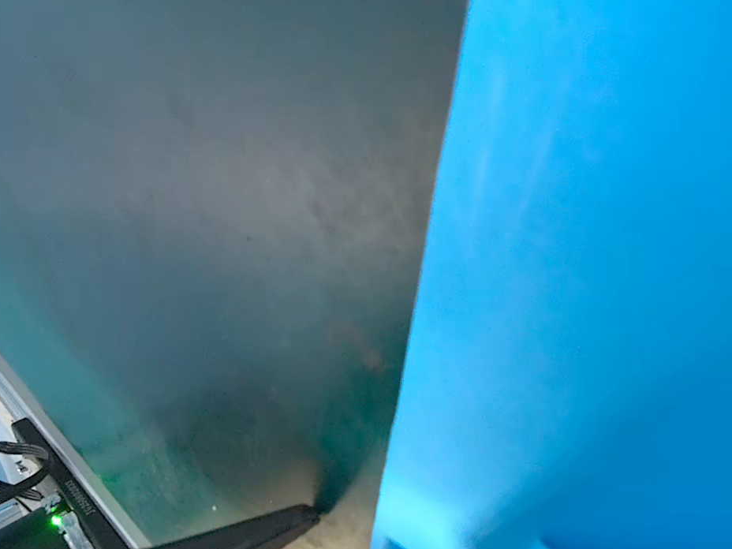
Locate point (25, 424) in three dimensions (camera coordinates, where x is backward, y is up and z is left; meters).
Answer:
(-0.409, -0.102, 0.235)

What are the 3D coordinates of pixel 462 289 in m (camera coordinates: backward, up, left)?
(-0.074, -0.002, -0.014)

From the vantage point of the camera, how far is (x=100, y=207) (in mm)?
171

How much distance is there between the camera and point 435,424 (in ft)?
0.279

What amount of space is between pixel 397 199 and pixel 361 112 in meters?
0.013

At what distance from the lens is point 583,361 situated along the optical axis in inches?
2.44

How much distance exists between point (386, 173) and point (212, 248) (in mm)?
61

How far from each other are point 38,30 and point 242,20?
0.094 metres

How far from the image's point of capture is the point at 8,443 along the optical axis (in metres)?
0.383

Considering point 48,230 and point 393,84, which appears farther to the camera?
point 48,230

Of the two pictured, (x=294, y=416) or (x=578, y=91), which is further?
(x=294, y=416)

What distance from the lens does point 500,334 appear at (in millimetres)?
71

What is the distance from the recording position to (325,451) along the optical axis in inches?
4.82

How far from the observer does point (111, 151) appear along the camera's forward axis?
0.499ft

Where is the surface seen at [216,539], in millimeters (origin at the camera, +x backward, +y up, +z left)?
(-128, -59, 34)

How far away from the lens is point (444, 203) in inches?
2.85

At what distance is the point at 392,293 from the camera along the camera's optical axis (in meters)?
0.089

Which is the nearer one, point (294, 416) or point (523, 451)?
point (523, 451)

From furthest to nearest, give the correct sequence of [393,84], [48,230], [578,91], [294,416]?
[48,230]
[294,416]
[393,84]
[578,91]

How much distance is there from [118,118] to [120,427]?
0.146 metres

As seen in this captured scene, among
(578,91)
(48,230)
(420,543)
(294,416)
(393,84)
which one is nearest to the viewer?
(578,91)

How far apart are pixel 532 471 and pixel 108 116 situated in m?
0.130

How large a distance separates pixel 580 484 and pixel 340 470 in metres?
0.066
